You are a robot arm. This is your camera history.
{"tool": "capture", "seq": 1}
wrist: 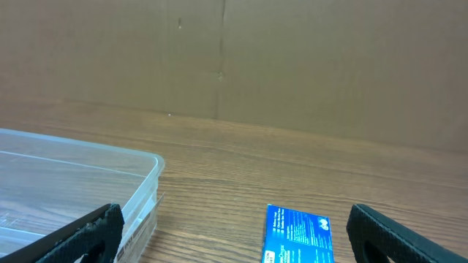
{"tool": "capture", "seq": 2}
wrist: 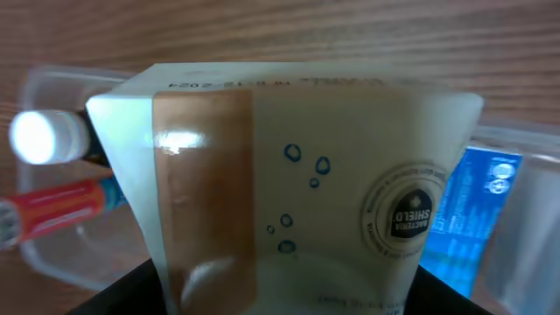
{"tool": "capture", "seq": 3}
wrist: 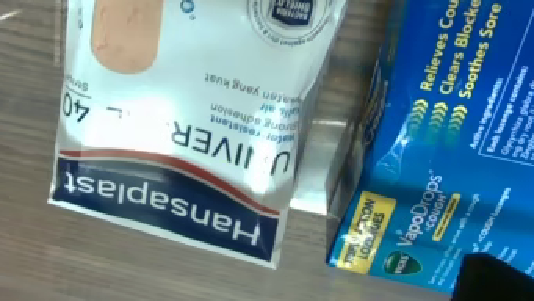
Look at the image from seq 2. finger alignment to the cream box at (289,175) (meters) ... 0.003 right; 0.041 up
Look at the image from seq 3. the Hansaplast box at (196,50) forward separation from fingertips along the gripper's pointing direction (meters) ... 0.059
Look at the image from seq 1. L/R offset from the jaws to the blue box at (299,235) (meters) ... 0.079 right
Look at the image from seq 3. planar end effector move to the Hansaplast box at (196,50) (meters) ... 0.003 left; 0.025 up
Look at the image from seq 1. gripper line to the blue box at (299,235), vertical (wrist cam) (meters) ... 0.159 down
